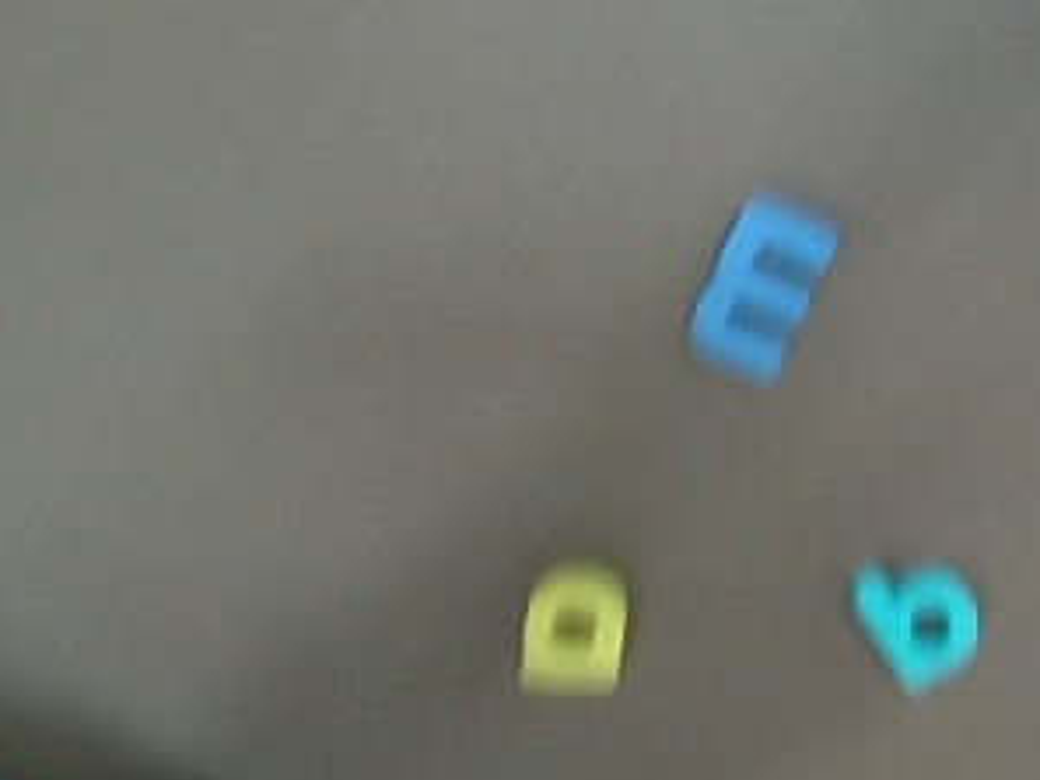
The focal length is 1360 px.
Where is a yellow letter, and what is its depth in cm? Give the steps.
Pixel: (572, 627)
Edges: (523, 627), (628, 627)
Apparent size = 628 - 523 = 105 px
Physical size ~ 2.6 cm
Distance from the camera = focal length * physical size / apparent size = 1360 * 2.6 / 105 = 33.7 cm
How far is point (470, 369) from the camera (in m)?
0.319
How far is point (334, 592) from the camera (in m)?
0.329
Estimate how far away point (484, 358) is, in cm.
31.9
